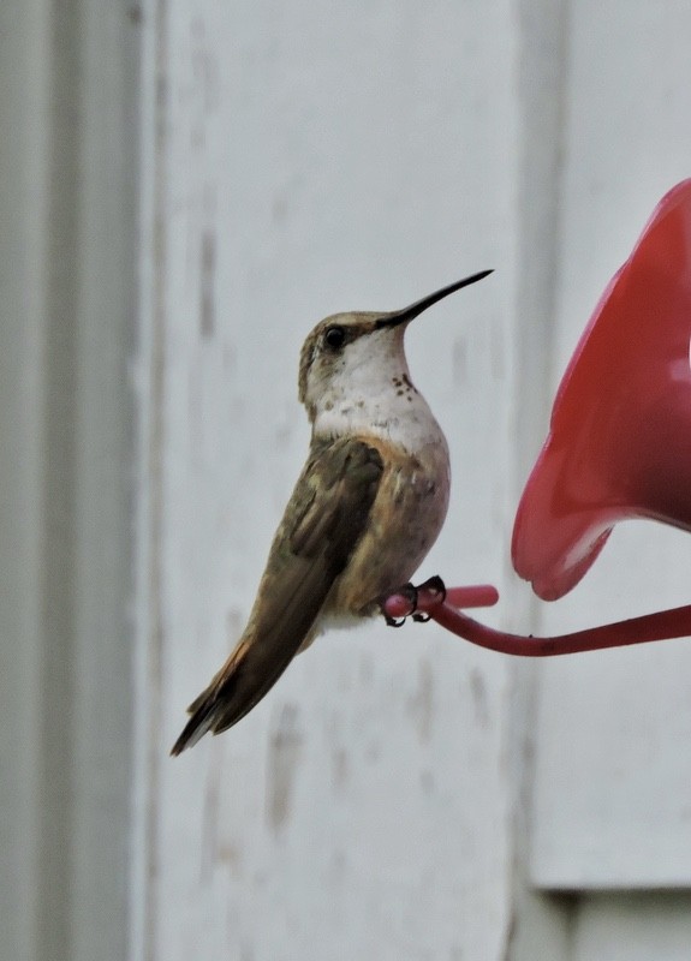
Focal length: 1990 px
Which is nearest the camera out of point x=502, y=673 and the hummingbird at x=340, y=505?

The hummingbird at x=340, y=505.

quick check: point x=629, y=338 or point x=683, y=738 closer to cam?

Point x=629, y=338.

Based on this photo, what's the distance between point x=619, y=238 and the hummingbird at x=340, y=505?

15.1 centimeters.

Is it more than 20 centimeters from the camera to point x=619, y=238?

Yes.

